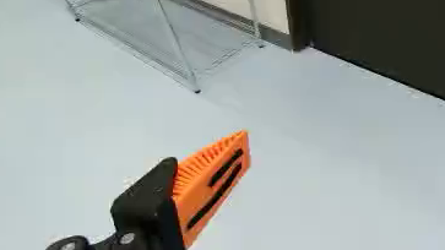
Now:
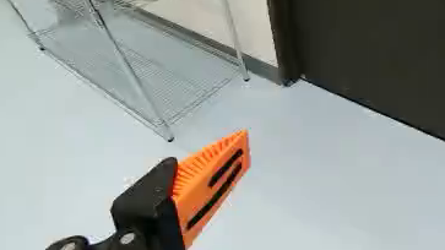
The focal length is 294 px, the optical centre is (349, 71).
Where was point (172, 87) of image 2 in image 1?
[196, 50]
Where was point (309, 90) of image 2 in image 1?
[316, 55]
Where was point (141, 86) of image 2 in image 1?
[176, 40]
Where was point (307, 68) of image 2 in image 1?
[314, 35]
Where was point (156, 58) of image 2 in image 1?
[181, 27]
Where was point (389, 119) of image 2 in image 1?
[386, 78]
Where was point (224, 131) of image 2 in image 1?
[243, 85]
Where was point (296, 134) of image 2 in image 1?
[304, 88]
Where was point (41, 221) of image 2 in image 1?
[91, 148]
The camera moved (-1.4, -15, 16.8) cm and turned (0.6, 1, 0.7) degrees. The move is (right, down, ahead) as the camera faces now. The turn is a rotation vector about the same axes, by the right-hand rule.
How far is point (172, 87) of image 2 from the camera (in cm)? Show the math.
In image 1: (196, 50)
Lens distortion: small
Without the rotation = (196, 50) rotated by (-0.6, -1, -0.7) degrees = (189, 55)
Shift in y = 55 - 87 = -32 px
Pixels from centre = 55 - 71 = -16 px
Depth = (focal length · move down - pixels from centre · move ahead) / shift = (294 · (-15) - (-16) · 16.8) / (-32) = (-4410 - (-268.8)) / (-32) = -4141.2 / (-32) = 129.4 cm
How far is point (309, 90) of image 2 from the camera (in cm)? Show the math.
In image 1: (316, 55)
Lens distortion: small
Without the rotation = (316, 55) rotated by (-0.6, -1, -0.7) degrees = (311, 58)
Shift in y = 58 - 90 = -32 px
Pixels from centre = 58 - 71 = -13 px
Depth = (focal length · move down - pixels from centre · move ahead) / shift = (294 · (-15) - (-13) · 16.8) / (-32) = (-4410 - (-218.4)) / (-32) = -4191.6 / (-32) = 131.0 cm
